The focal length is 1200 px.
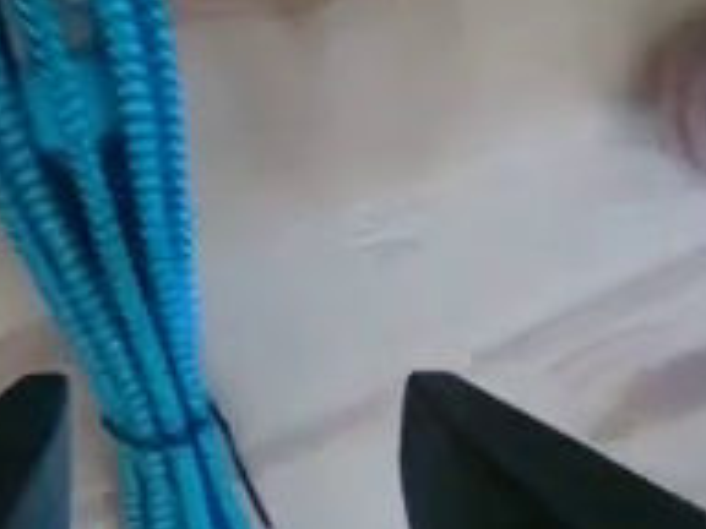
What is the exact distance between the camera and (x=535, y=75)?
0.583ft

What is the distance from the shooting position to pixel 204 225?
0.532 feet

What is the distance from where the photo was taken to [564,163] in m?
0.190

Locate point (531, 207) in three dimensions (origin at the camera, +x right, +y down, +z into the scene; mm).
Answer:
(26, -9, 191)

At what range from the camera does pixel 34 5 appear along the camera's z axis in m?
0.125

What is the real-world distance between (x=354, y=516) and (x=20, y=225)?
0.310 feet

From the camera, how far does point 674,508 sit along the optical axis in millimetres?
83

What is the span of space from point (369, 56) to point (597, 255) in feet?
0.203

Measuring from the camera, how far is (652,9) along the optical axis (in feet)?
0.598

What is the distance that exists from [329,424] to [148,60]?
0.080 meters

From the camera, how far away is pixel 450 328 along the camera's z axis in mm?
196

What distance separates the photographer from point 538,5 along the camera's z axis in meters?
0.171

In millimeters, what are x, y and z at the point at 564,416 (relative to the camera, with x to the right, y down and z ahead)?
(36, 27, 222)

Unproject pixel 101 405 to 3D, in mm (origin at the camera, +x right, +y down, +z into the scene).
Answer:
(-34, 19, 159)

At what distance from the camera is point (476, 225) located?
0.187 m
